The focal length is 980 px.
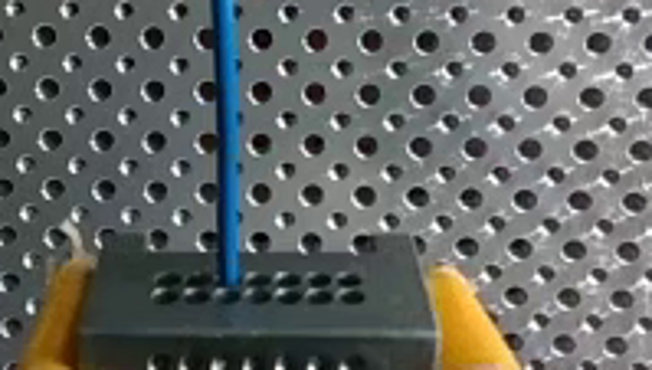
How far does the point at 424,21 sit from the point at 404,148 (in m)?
0.048

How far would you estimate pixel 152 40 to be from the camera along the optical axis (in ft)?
1.184

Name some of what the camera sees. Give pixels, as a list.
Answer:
- connector [260,309]
- blue cable [217,31]

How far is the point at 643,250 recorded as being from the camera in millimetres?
389

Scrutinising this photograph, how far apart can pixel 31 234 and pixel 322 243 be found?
11.4 cm

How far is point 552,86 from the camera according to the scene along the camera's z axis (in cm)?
36.6

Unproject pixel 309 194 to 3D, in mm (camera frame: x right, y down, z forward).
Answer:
(-6, 4, 382)

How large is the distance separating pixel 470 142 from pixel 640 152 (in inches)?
2.46

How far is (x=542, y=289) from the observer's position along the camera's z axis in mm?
393

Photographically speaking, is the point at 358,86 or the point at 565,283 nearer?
the point at 358,86

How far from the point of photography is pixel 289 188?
0.376 m

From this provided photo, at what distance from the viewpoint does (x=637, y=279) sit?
393 mm

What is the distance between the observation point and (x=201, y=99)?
36.3 cm

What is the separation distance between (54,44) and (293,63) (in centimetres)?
8.9

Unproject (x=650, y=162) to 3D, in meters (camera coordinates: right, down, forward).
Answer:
(0.119, -0.009, 0.377)

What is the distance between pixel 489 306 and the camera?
39.5 centimetres
